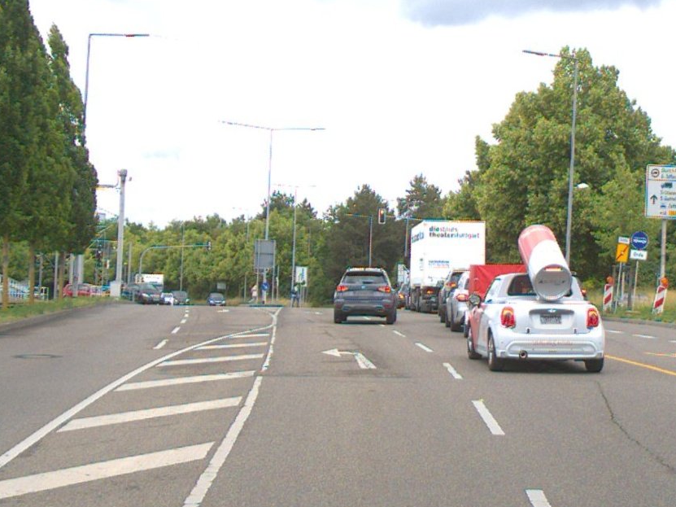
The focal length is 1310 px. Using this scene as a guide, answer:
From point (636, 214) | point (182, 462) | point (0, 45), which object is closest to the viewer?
point (182, 462)

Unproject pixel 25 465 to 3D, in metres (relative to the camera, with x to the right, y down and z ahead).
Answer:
(-2.29, 1.49, 9.80)

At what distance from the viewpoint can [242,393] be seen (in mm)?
15115

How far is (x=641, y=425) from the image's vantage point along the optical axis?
41.5ft

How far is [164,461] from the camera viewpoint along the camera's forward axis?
995cm

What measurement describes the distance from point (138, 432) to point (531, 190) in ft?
172

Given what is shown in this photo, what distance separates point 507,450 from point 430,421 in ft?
6.34

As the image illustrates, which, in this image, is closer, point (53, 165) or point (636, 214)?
point (53, 165)

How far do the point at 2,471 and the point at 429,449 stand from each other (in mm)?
3428

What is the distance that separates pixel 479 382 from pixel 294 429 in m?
5.44

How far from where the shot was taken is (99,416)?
1279cm

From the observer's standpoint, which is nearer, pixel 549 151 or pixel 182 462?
pixel 182 462

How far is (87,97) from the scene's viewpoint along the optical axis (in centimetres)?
5770

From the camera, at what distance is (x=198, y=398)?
14.4 meters

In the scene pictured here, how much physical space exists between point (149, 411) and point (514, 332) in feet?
24.3

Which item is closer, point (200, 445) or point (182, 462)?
point (182, 462)

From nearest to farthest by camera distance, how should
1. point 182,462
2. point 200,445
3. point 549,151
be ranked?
1. point 182,462
2. point 200,445
3. point 549,151

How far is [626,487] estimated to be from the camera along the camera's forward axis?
8970 millimetres

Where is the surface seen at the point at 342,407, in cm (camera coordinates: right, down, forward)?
(5, 155, 1390)

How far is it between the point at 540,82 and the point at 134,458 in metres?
57.1

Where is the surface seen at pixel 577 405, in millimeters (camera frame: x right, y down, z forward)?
(2640, 1600, 14362)

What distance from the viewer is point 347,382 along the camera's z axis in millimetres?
16549

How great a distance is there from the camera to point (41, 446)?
10685mm
